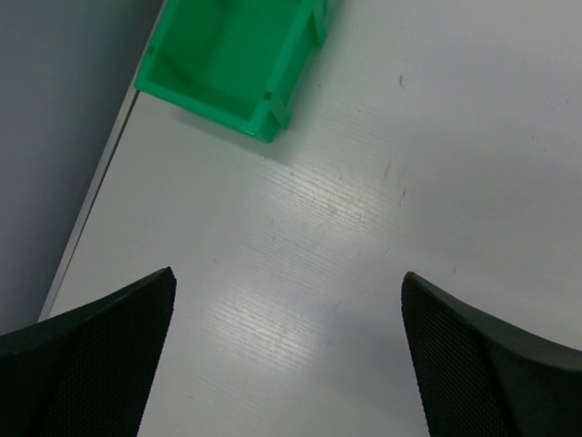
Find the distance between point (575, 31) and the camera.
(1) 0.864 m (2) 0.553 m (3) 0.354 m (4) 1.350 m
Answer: (3) 0.354 m
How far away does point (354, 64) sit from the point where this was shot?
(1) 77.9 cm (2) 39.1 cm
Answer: (2) 39.1 cm
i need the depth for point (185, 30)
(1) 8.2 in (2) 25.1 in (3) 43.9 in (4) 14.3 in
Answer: (4) 14.3 in
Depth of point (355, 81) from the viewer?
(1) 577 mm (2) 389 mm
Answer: (2) 389 mm
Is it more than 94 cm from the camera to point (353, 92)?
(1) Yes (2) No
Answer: (2) No
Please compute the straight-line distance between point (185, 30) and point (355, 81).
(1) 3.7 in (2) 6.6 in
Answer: (2) 6.6 in
